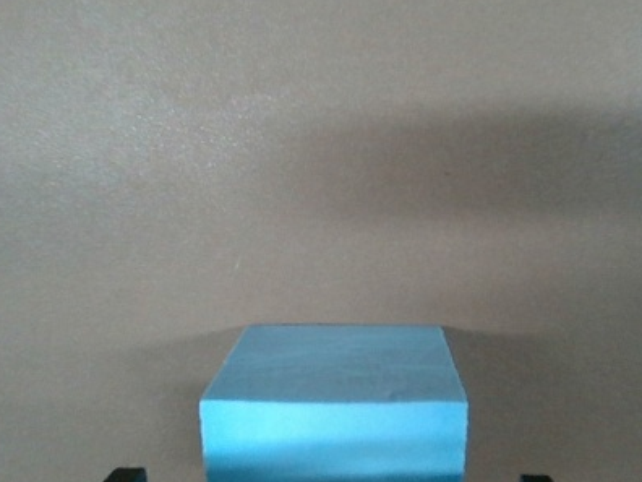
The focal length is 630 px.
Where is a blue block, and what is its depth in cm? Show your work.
Location: (333, 424)
Edge pixels: (208, 476), (461, 476)
Size in the image = 461 - 208 = 253 px
True size ≈ 5.1 cm
Distance from the camera = focal length · true size / size in the image = 630 · 5.1 / 253 = 12.7 cm
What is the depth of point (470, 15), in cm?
17.3
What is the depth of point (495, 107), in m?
0.177
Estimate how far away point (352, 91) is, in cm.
17.7
